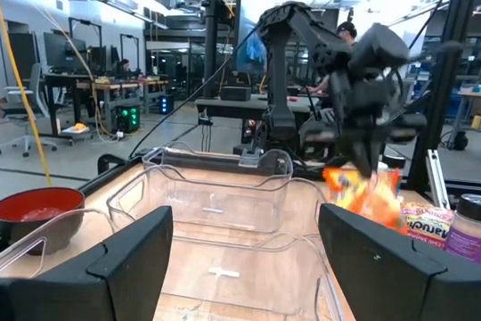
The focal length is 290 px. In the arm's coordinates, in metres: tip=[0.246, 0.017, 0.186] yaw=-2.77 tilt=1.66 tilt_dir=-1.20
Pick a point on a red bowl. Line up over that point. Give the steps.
Red bowl: at (25, 209)
Going straight down, the gripper lands: below the picture
Error right in the picture ≈ -0.285 m
Error up in the picture ≈ 0.288 m
Picture right, in the arm's axes = (cos(yaw), sin(yaw)) = (cos(-2.77), sin(-2.77)) = (-0.932, -0.363)
Picture up, in the arm's axes = (-sin(yaw), cos(yaw)) = (0.363, -0.932)
Move = error right × picture right + error up × picture up = -0.285 × (-0.932, -0.363) + 0.288 × (0.363, -0.932) = (0.370, -0.165) m
New position = tip + move = (0.246, 0.017) + (0.370, -0.165) = (0.616, -0.148) m
Length of the move = √(0.370² + (-0.165)²) = 0.405 m
Lined up to begin with (within 0.02 m)? 0.405 ≥ 0.02, so no
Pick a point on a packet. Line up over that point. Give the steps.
Packet: at (360, 195)
Going straight down, the gripper lands: below the picture
Error right in the picture ≈ 0.204 m
Error up in the picture ≈ 0.292 m
Picture right, in the arm's axes = (cos(yaw), sin(yaw)) = (cos(-2.77), sin(-2.77)) = (-0.932, -0.363)
Picture up, in the arm's axes = (-sin(yaw), cos(yaw)) = (0.363, -0.932)
Move = error right × picture right + error up × picture up = 0.204 × (-0.932, -0.363) + 0.292 × (0.363, -0.932) = (-0.084, -0.346) m
New position = tip + move = (0.246, 0.017) + (-0.084, -0.346) = (0.162, -0.329) m
Length of the move = √((-0.084)² + (-0.346)²) = 0.356 m
Lined up to begin with (within 0.02 m)? 0.356 ≥ 0.02, so no
